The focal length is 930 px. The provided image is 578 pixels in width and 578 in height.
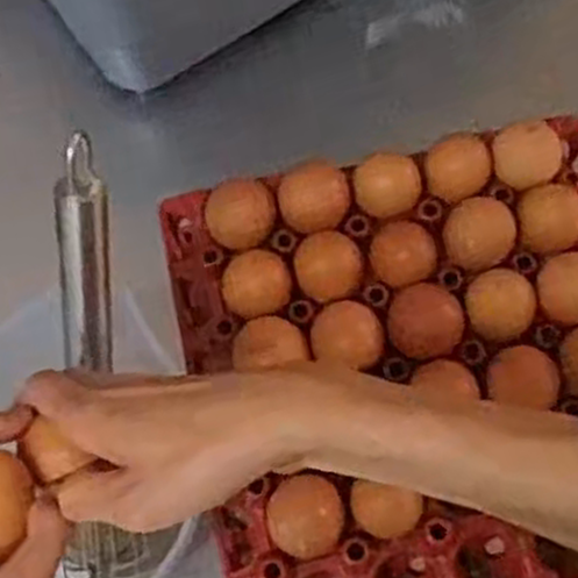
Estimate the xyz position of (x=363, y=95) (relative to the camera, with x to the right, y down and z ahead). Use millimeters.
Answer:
(63, -162, 770)

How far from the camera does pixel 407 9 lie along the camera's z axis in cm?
75.2

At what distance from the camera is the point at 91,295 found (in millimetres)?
470

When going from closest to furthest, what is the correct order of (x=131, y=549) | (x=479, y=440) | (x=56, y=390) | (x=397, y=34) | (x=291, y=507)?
1. (x=479, y=440)
2. (x=56, y=390)
3. (x=291, y=507)
4. (x=131, y=549)
5. (x=397, y=34)

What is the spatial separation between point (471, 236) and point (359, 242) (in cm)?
6.8

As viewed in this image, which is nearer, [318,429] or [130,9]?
[318,429]

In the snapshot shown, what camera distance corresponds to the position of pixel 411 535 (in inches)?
20.82

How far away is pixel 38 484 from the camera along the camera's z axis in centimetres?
43.3

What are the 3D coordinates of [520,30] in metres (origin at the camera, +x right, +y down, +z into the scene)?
(0.191, -0.213, 0.751)

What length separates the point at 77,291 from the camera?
0.468 meters

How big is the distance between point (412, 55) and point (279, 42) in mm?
111

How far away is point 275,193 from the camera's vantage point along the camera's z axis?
578 millimetres

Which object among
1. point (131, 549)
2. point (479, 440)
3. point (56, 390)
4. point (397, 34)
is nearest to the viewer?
point (479, 440)

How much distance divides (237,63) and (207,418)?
442 millimetres

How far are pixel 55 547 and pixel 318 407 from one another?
12.9cm

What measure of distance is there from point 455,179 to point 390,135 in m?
0.191

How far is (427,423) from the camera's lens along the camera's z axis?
0.377 m

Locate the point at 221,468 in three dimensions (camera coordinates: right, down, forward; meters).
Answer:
(-0.027, 0.072, 0.384)

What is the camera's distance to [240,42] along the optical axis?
2.475 feet

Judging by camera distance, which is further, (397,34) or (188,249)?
(397,34)

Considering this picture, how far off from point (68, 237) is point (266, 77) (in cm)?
36.7

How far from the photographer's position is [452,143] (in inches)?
22.91

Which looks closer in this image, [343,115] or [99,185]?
[99,185]
